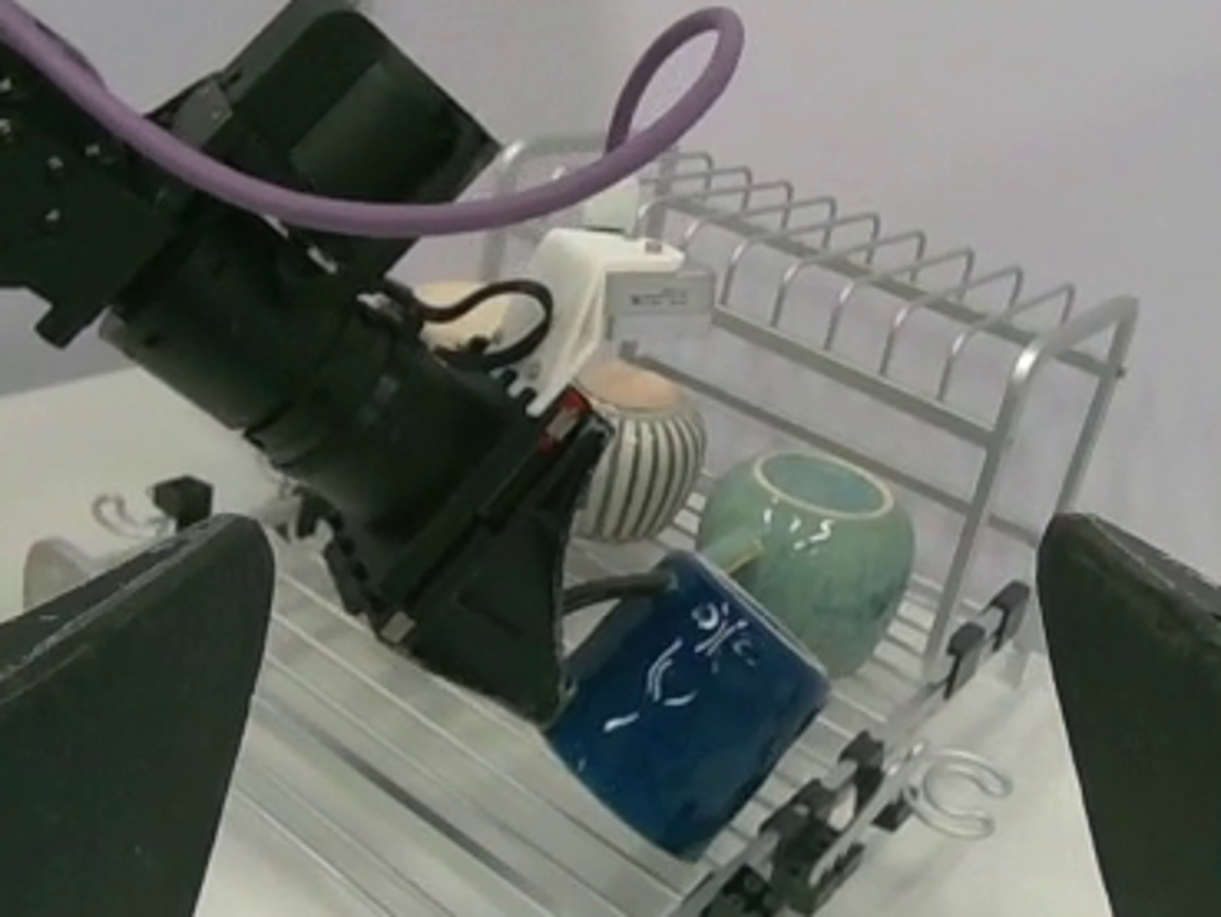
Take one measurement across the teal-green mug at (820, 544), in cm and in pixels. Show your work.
True size ≈ 10.3 cm
Opposite edges: (740, 468), (896, 616)
Size in the image = √((896 − 740)² + (616 − 468)²) = 215 px
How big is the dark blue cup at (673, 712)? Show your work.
True size ≈ 8.6 cm
Opposite edges: (599, 795), (763, 613)
Size in the image = √((763 − 599)² + (795 − 613)²) = 245 px
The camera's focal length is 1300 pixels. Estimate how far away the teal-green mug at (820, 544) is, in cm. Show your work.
Distance = focal length × true size ÷ size in the image = 1300 × 10.3 ÷ 215 = 62.3 cm
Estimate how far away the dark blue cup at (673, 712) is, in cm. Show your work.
Distance = focal length × true size ÷ size in the image = 1300 × 8.6 ÷ 245 = 45.6 cm
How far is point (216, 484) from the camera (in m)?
0.766
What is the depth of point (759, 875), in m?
0.445
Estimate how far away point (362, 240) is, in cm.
37.1
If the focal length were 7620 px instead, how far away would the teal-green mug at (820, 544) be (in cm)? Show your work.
Distance = focal length × true size ÷ size in the image = 7620 × 10.3 ÷ 215 = 365.1 cm
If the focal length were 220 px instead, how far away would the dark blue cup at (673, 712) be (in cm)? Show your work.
Distance = focal length × true size ÷ size in the image = 220 × 8.6 ÷ 245 = 7.7 cm
